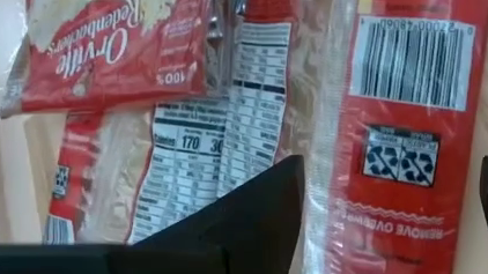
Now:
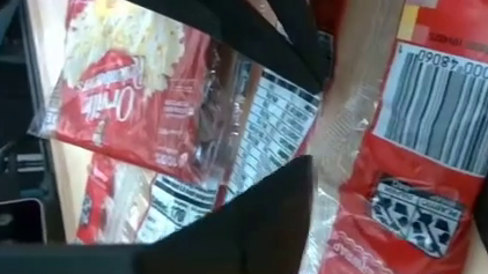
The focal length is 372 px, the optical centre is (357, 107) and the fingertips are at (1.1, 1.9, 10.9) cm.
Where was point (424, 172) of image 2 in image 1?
[403, 116]
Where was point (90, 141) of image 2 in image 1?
[71, 95]
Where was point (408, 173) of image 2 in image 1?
[390, 119]
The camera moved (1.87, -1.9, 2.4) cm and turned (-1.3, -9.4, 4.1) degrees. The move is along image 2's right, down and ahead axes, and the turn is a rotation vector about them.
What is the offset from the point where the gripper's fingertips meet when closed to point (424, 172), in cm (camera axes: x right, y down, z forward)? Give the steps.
In image 1: (403, 116)
Lens distortion: small
Without the rotation = (403, 116) rotated by (1.3, 9.4, -4.1) degrees = (467, 102)
Shift in y = 102 - 172 = -70 px
Pixels from centre = 102 - 107 = -5 px
Depth = (focal length × move down - pixels from centre × move ahead) / shift = (372 × (-1.9) - (-5) × 2.4) / (-70) = (-706.8 - (-12)) / (-70) = -694.8 / (-70) = 9.9 cm
Right of the camera = (x - centre x) × depth / focal length = (424 - 357) × 9.9 / 372 = 1.8 cm
Down from the camera = (y - centre y) × depth / focal length = (172 - 107) × 9.9 / 372 = 1.7 cm
Offset = (right, down, depth) - fingertips = (1.8, 1.7, 9.9) - (1.1, 1.9, 10.9) = (0.7, -0.2, -1.0) cm
Between the fingers? yes
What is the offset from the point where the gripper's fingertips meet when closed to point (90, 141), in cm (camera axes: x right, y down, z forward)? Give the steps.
In image 1: (71, 95)
Lens distortion: small
Without the rotation = (71, 95) rotated by (1.3, 9.4, -4.1) degrees = (157, 105)
Shift in x = 157 - 90 = 67 px
Pixels from centre = 157 - 357 = -200 px
Depth = (focal length × move right - pixels from centre × move ahead) / shift = (372 × 1.87 - (-200) × 2.4) / 67 = (695.64 - (-480)) / 67 = 1175.64 / 67 = 17.5 cm
Right of the camera ≈ -12.7 cm
Down from the camera ≈ 1.6 cm
Offset = (right, down, depth) - fingertips = (-12.7, 1.6, 17.5) - (1.1, 1.9, 10.9) = (-13.8, -0.3, 6.6) cm
Between the fingers? no
